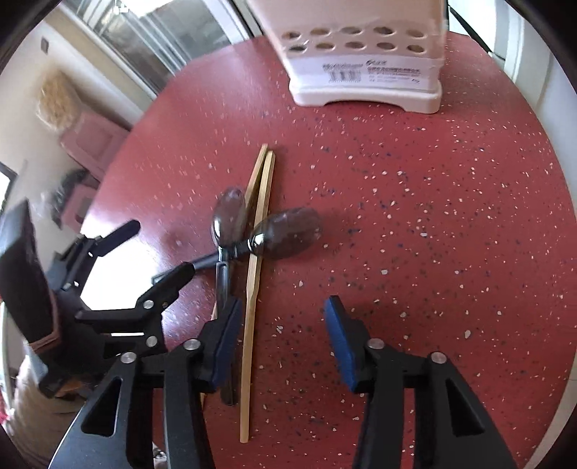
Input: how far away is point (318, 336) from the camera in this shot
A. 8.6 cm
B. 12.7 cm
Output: B
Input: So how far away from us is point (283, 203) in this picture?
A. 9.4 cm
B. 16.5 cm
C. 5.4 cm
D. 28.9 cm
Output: B
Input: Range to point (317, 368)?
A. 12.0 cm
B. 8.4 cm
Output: A
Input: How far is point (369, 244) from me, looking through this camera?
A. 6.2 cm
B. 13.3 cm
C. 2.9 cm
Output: B
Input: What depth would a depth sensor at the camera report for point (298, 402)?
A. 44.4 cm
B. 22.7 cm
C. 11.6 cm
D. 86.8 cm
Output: C
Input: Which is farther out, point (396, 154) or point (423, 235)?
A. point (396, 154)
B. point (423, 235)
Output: A
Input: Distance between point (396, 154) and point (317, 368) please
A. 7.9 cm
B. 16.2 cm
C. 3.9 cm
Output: B
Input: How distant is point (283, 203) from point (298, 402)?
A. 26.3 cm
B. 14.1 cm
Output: B
